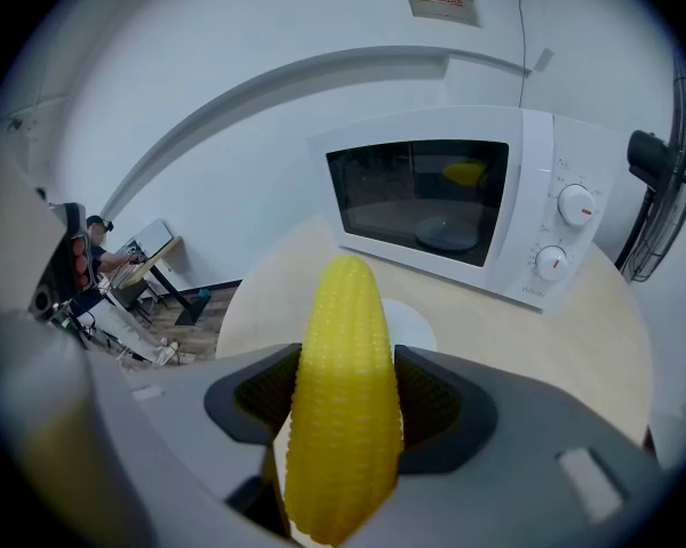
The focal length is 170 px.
<question>Please compute the straight-line distance between the corn cob seen at [341, 417] and the surface at [232, 283].</question>
<answer>About 205.2 cm</answer>
<question>Please compute the straight-line distance between the surface at [258, 277] and the surface at [292, 175].</question>
<answer>About 93.3 cm</answer>
<question>Please compute the straight-line distance between the surface at [249, 161] and the surface at [296, 361].</question>
<answer>About 134.7 cm</answer>
<question>Please compute the straight-line distance between the surface at [441, 224] and the surface at [308, 177].</question>
<answer>About 108.1 cm</answer>
<question>From the camera, how far is the corn cob seen at [341, 417]?</question>
<answer>About 6.4 cm</answer>
<question>Next: the surface at [258, 277] or the surface at [441, 224], which is closer to the camera?</question>
<answer>The surface at [441, 224]</answer>
<question>Check whether the distance from the camera to the surface at [308, 177] exceeds 51 cm. Reply YES or NO.</question>
<answer>YES</answer>
<question>From where the camera stands, is the surface at [249, 161] or the surface at [232, 283] closer?</question>
<answer>The surface at [249, 161]</answer>
